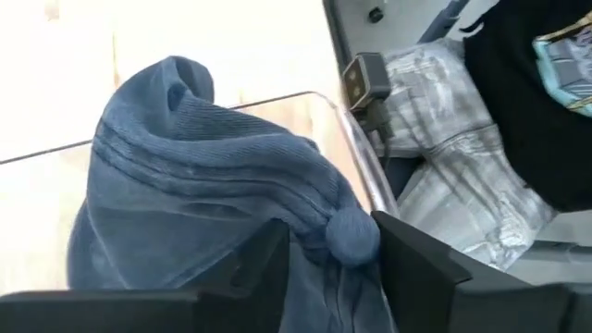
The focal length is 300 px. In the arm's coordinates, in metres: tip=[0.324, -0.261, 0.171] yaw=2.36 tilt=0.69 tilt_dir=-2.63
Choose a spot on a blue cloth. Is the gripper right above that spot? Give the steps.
Blue cloth: pixel (202, 171)
Spot straight below the gripper: (326, 221)
Gap right in the picture: about -0.046 m
Gap up in the picture: about 0.019 m
Picture right, in the arm's axes = (cos(yaw), sin(yaw)) = (cos(2.36), sin(2.36)) = (-0.710, 0.704)
Picture up, in the arm's axes = (-sin(yaw), cos(yaw)) = (-0.704, -0.710)
Move = gap right * picture right + gap up * picture up = -0.046 * (-0.710, 0.704) + 0.019 * (-0.704, -0.710) = (0.019, -0.046) m
Goal = tip + move = (0.324, -0.261) + (0.019, -0.046) = (0.343, -0.307) m
Distance to move = sqrt(0.019^2 + (-0.046)^2) = 0.050 m
Lined up (within 0.02 m)? 0.050 >= 0.02, so no
